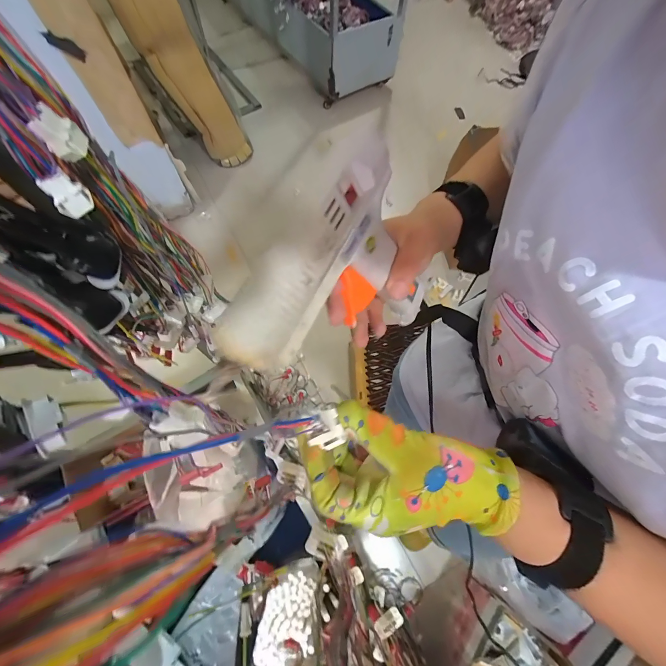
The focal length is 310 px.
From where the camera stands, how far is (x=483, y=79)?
2.058 m

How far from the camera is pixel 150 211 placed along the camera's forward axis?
35.7cm

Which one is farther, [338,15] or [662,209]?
[338,15]

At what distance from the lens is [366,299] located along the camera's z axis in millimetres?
255

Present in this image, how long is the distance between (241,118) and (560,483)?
6.370 ft

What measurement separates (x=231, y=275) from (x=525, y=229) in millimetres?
1730

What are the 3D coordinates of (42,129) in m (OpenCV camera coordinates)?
(-0.207, -0.145, 0.220)

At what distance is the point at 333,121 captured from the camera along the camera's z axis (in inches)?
70.38

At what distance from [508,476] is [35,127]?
399 millimetres

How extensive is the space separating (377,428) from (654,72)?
231 mm

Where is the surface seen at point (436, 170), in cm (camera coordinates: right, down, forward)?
(69.7, -109.3, 208.1)

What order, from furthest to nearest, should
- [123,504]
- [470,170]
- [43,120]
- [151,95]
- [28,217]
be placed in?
[151,95] > [123,504] > [470,170] > [28,217] > [43,120]

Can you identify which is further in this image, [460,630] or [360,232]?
[460,630]

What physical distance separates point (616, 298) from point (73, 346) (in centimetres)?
27.9

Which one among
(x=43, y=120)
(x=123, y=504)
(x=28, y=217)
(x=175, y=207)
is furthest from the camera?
(x=175, y=207)

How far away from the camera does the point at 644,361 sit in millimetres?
165

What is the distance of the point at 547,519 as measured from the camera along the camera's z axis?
198 millimetres

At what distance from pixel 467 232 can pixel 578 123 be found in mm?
138

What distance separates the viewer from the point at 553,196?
193 mm

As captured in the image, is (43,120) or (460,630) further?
(460,630)

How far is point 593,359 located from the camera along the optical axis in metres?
0.188

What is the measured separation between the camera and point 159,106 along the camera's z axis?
1638 millimetres

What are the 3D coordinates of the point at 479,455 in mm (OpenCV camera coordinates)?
(96, 80, 202)
